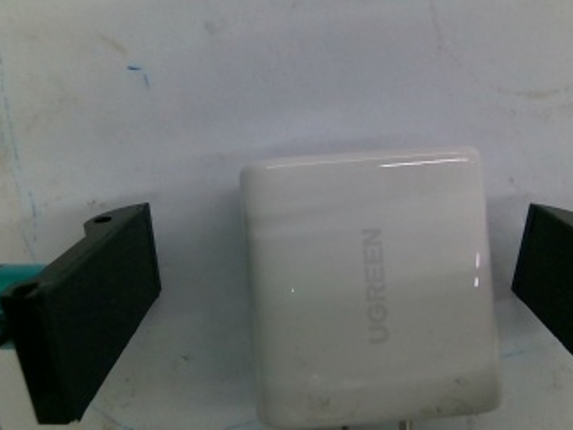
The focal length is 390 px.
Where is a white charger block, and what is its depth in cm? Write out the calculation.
Position in the image: (375, 344)
Edge pixels: (253, 296), (489, 279)
Span in pixels = √((489 − 253)² + (296 − 279)²) = 237 px
Real span ≈ 4.3 cm
Depth = focal length × real span / span in pixels = 390 × 4.3 / 237 = 7.1 cm
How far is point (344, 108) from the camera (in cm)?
9.8
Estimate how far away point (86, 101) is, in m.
0.10
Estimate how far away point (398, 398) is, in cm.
6.8
